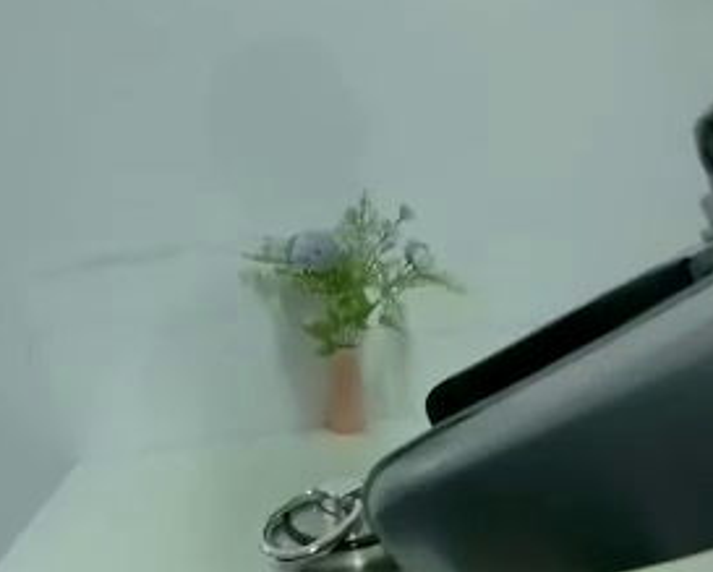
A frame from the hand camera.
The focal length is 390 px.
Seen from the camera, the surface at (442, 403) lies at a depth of 12cm.
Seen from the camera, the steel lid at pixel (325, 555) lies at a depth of 9cm.
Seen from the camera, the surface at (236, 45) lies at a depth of 59cm.
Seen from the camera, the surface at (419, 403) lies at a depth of 64cm.
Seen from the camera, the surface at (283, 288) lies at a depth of 58cm.
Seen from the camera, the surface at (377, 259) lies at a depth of 49cm.
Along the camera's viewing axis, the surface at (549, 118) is 75cm out.
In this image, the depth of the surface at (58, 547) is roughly 27cm.
